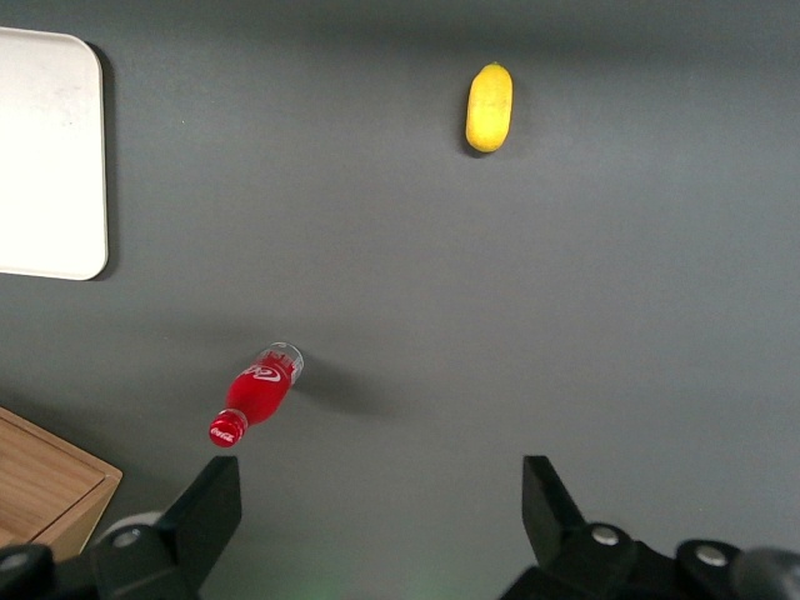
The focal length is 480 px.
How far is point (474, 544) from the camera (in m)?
0.656
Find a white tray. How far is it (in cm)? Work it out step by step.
Pixel: (50, 238)
Endpoints: (54, 33), (54, 278)
Apparent size = 278 − 33 = 245 px
Physical size ≈ 27.5 cm
Distance = focal length × physical size / apparent size = 480 × 27.5 / 245 = 53.9 cm
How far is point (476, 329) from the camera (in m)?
0.593
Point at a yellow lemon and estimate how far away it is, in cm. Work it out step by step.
Pixel: (489, 108)
Endpoints: (484, 153), (494, 62)
Apparent size = √((494 − 484)² + (153 − 62)²) = 92 px
Physical size ≈ 9.2 cm
Distance = focal length × physical size / apparent size = 480 × 9.2 / 92 = 48.0 cm
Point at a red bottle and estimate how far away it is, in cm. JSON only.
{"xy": [256, 394], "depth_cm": 47.3}
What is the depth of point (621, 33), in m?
0.525
